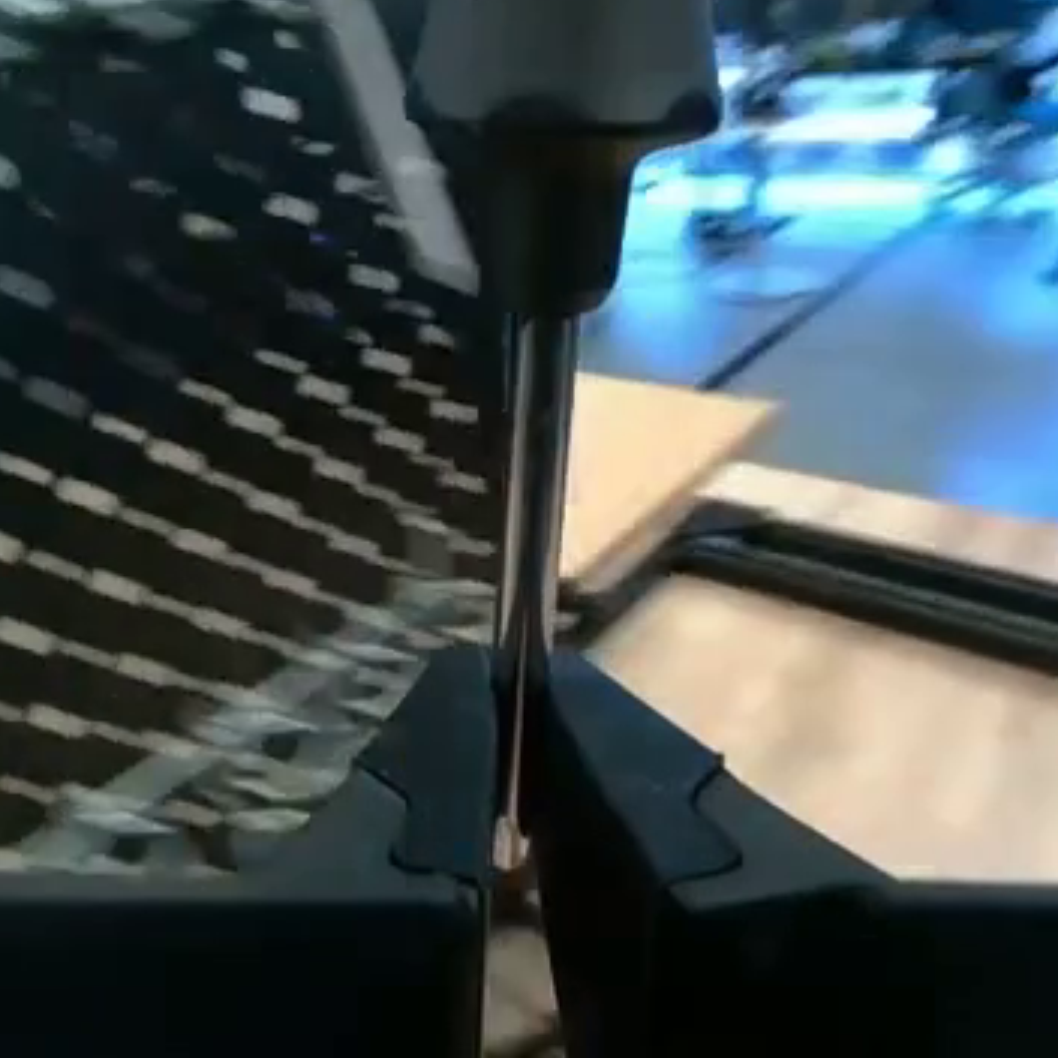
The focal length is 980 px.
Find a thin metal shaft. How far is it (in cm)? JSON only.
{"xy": [542, 338], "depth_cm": 8.1}
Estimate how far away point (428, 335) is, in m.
0.30
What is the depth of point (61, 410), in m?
0.22
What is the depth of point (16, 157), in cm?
20.3
